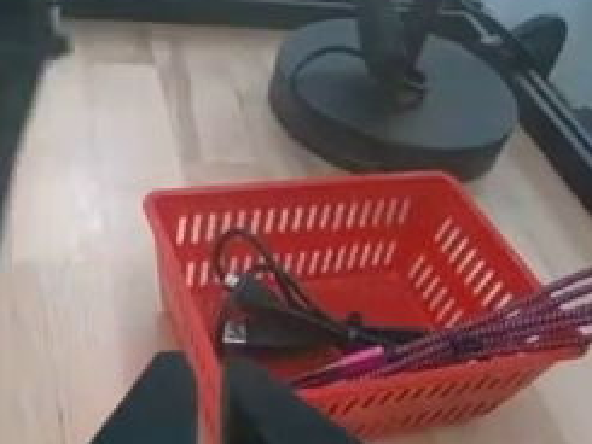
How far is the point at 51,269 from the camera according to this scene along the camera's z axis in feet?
1.174

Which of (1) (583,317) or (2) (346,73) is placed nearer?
(1) (583,317)

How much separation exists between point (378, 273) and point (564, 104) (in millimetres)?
236

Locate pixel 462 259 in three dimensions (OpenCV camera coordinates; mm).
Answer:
(74, 18, 379)

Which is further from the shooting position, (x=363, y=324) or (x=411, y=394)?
(x=363, y=324)

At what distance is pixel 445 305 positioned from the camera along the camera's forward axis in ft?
1.259

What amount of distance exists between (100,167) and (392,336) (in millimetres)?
183

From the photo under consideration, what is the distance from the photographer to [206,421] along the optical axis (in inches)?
3.21

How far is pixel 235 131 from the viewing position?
1.575ft

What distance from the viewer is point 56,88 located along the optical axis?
473mm

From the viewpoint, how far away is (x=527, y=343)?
12.84 inches

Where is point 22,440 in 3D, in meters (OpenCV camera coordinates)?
(-0.105, 0.084, 0.286)

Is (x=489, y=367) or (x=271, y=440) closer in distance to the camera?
(x=271, y=440)

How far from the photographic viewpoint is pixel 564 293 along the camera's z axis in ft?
1.098

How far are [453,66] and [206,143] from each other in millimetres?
181

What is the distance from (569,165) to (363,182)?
202 mm

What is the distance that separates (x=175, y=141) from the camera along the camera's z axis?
459 mm

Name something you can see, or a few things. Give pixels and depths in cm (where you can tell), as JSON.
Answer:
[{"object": "black cable", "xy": [286, 307]}, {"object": "maroon cable", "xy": [515, 319]}, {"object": "red basket", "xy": [395, 295], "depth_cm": 39.8}]
